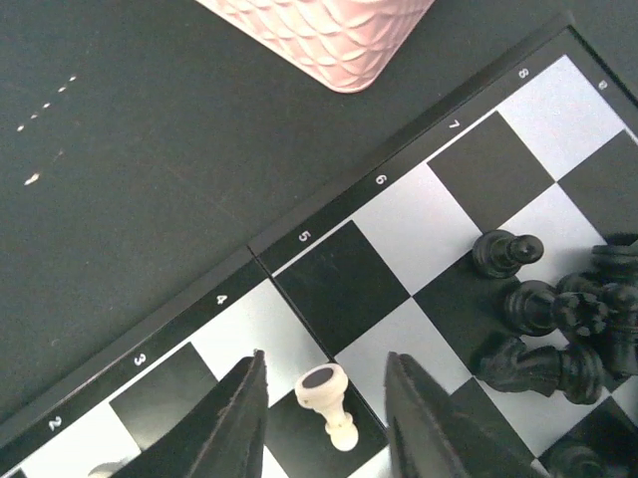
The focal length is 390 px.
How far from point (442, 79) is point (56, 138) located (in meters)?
0.148

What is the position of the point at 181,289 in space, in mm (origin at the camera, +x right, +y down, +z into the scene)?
(-47, 18, 139)

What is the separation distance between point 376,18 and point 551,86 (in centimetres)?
7.1

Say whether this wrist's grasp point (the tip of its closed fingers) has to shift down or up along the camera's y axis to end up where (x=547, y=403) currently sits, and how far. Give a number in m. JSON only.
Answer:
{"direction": "down", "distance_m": 0.019}

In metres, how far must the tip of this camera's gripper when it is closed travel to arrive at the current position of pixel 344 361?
0.028

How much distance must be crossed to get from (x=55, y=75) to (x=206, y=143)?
0.065 metres

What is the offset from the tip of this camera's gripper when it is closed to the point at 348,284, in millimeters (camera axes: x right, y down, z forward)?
(8, -19, 30)

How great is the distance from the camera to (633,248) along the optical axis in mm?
115

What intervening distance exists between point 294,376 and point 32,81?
147mm

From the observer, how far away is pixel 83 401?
120 mm

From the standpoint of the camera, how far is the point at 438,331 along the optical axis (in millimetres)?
124

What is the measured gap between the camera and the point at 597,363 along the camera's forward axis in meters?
0.108

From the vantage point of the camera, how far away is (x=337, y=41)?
11.9cm

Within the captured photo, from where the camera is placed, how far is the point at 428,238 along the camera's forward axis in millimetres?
127

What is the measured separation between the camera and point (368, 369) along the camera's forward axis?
0.122m

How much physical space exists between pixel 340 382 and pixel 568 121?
0.116 m

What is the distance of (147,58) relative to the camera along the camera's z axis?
0.149 metres

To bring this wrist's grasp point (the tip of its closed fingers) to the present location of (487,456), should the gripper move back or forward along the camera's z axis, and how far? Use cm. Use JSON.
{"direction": "back", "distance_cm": 4.4}

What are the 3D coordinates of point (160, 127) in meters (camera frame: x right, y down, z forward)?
(-0.058, -0.042, 0.146)

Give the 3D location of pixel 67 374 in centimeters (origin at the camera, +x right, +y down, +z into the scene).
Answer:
(-8.7, 4.7, 13.5)

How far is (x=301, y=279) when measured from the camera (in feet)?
0.411

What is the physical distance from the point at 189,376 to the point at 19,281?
0.245ft
